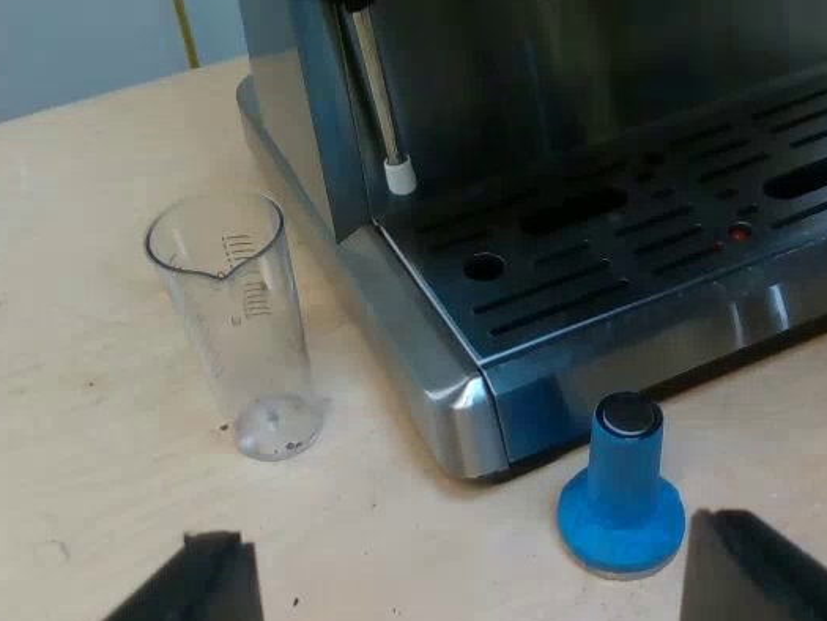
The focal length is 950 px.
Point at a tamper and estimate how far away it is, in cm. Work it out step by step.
Location: (621, 483)
Edges: (620, 393), (620, 576)
Size in the image = 576 - 393 = 183 px
Actual size ≈ 7.2 cm
Distance = focal length · actual size / size in the image = 950 · 7.2 / 183 = 37.4 cm
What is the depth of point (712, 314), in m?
0.405
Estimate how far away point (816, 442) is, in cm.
41.5
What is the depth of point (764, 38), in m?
0.492
